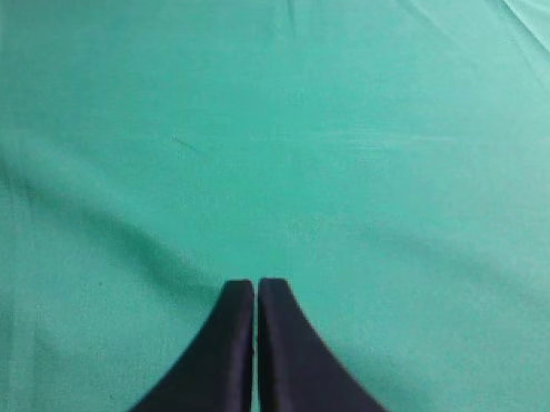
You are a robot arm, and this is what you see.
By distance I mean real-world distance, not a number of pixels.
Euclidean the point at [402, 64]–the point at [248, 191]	18.0 cm.
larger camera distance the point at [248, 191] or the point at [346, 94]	The point at [346, 94].
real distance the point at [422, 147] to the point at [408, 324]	12.9 cm.
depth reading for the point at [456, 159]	34.2 cm.
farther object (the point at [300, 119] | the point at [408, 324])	The point at [300, 119].
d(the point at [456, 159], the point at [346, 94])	8.7 cm.
